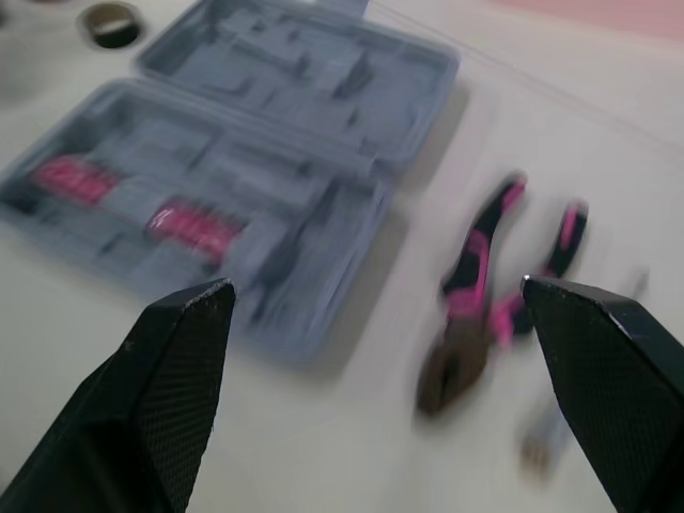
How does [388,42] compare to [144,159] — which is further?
[388,42]

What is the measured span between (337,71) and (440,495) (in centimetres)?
26.8

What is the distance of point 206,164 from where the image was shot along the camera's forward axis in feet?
0.82

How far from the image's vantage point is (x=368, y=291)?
21.8 centimetres

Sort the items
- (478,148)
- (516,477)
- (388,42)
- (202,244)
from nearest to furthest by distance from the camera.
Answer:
(516,477), (202,244), (478,148), (388,42)

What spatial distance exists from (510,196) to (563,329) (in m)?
0.17

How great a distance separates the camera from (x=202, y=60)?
0.991 ft

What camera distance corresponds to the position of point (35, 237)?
0.701 feet

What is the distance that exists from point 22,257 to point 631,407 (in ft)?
0.89

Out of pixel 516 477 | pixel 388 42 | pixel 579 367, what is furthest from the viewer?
pixel 388 42

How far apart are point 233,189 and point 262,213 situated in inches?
1.00

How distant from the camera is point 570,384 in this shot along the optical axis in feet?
0.27

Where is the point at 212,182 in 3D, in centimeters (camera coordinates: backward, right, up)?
(-24.4, -7.7, 4.3)

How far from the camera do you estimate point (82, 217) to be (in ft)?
0.75

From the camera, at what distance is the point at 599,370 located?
72mm

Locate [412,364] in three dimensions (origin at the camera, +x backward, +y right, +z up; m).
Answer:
(-0.200, 0.032, -0.052)

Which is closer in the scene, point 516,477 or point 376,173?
point 516,477

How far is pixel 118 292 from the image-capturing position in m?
0.21

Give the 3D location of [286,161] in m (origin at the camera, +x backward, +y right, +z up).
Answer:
(-0.245, -0.034, 0.055)

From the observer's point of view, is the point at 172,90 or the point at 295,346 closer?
the point at 295,346

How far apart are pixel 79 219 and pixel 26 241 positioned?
0.03 m

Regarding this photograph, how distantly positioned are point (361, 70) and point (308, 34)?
56 mm

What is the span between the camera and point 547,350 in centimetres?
9.1
